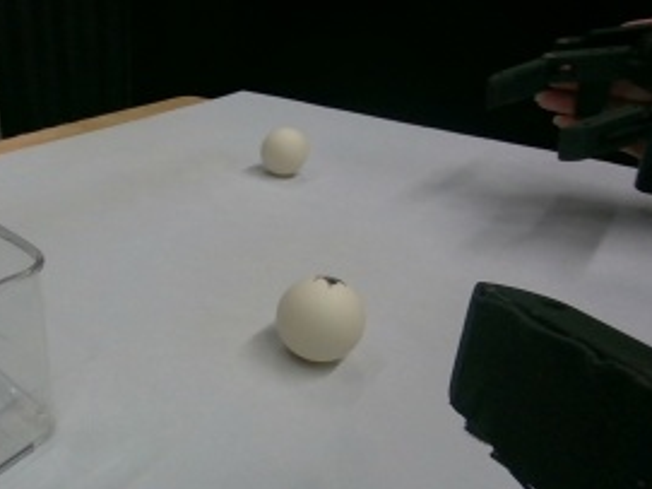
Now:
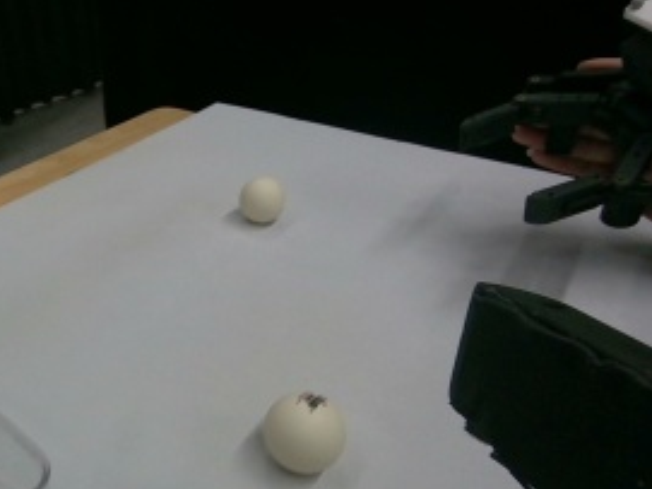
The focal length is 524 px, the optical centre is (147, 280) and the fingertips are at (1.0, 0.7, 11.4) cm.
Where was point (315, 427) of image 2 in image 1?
[334, 303]
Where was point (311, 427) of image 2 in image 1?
[329, 302]
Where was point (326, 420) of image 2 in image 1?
[345, 297]
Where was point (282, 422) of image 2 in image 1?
[297, 300]
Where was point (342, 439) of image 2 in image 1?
[362, 323]
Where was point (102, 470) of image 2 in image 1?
[103, 349]
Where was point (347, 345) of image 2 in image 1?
[367, 270]
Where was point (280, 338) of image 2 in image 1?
[297, 260]
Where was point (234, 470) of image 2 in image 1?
[243, 359]
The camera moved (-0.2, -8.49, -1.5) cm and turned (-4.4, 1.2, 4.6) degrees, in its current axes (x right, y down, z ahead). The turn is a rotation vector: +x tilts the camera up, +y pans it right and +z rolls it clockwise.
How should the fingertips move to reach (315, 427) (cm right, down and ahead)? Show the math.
Same point in image 1: (334, 303)
Lens distortion: small
With the camera's turn undone = (334, 303) rotated by (4.4, -1.2, -4.6) degrees = (321, 248)
Disparity in y = 248 - 427 = -179 px
Pixels from centre = 248 - 280 = -32 px
Depth = (focal length × move down - pixels from centre × move ahead) / disparity = (524 × (-8.49) - (-32) × (-1.5)) / (-179) = (-4448.76 - 48) / (-179) = -4496.76 / (-179) = 25.1 cm
Right of the camera = (x - centre x) × depth / focal length = (315 - 147) × 25.1 / 524 = 8.0 cm
Down from the camera = (y - centre y) × depth / focal length = (427 - 280) × 25.1 / 524 = 7.0 cm
Offset = (right, down, depth) - fingertips = (8.0, 7.0, 25.1) - (1.0, 0.7, 11.4) = (7.0, 6.3, 13.7) cm
Would closing now pinch that exact spot? no
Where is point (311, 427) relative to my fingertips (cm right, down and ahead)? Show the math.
Same point in image 1: (329, 302)
Lens distortion: small
With the camera's turn undone = (329, 302) rotated by (4.4, -1.2, -4.6) degrees = (316, 248)
Disparity in y = 248 - 427 = -179 px
Pixels from centre = 248 - 280 = -32 px
Depth = (focal length × move down - pixels from centre × move ahead) / disparity = (524 × (-8.49) - (-32) × (-1.5)) / (-179) = (-4448.76 - 48) / (-179) = -4496.76 / (-179) = 25.1 cm
Right of the camera = (x - centre x) × depth / focal length = (311 - 147) × 25.1 / 524 = 7.9 cm
Down from the camera = (y - centre y) × depth / focal length = (427 - 280) × 25.1 / 524 = 7.0 cm
Offset = (right, down, depth) - fingertips = (7.9, 7.0, 25.1) - (1.0, 0.7, 11.4) = (6.9, 6.3, 13.7) cm
Would closing now pinch that exact spot? no
